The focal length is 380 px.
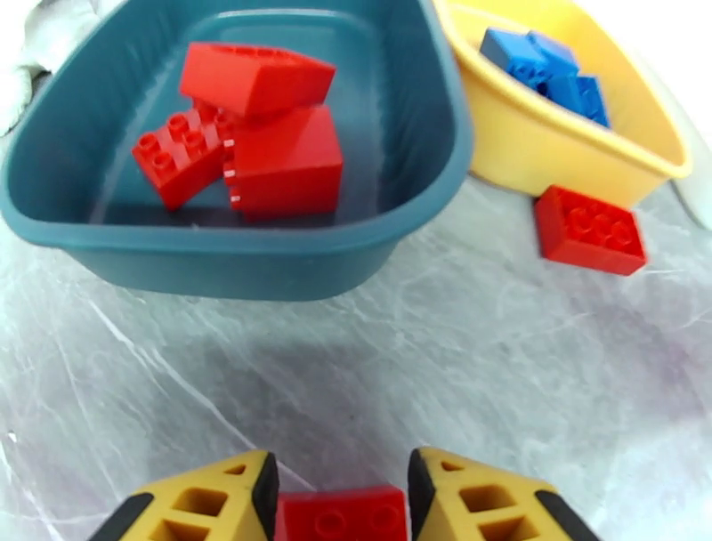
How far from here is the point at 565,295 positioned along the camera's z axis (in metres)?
0.155

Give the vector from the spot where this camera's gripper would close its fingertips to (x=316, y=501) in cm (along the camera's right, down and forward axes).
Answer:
(-1.1, 1.7, 0.5)

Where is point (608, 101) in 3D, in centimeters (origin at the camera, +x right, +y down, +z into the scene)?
(19.5, -13.1, 19.6)

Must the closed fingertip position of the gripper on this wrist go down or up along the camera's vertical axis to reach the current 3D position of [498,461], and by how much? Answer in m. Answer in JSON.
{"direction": "down", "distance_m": 0.022}

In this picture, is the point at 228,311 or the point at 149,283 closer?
the point at 149,283

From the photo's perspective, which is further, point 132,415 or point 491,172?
point 491,172

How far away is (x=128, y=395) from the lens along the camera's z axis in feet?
0.392

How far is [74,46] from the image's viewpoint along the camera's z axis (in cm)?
14.6

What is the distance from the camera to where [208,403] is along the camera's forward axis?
12.3 cm

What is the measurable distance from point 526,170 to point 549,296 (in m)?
0.059

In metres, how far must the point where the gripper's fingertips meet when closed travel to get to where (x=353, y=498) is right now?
0.018

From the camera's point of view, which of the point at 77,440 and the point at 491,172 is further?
the point at 491,172

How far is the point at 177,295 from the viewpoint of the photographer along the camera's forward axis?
0.450ft

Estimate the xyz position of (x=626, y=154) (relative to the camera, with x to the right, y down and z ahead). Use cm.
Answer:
(11.7, -5.2, 11.3)

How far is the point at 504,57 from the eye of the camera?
0.606 feet

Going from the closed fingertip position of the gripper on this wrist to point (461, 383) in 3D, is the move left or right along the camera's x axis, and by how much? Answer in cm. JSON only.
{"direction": "right", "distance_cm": 4.2}

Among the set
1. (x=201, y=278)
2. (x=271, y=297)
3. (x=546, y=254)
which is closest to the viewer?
(x=201, y=278)

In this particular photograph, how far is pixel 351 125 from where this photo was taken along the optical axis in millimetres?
176

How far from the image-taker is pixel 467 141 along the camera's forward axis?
9.5cm

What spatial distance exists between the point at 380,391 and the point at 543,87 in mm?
184

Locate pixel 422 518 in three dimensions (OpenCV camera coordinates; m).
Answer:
(0.018, 0.056, 0.072)

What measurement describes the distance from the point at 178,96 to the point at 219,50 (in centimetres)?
9.6

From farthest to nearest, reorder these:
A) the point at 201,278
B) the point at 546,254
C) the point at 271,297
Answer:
1. the point at 546,254
2. the point at 271,297
3. the point at 201,278

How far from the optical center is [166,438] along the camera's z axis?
0.115m

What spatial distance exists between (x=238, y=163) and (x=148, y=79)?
0.398ft

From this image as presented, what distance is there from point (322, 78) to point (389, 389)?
0.409 ft

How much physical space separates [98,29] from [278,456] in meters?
0.206
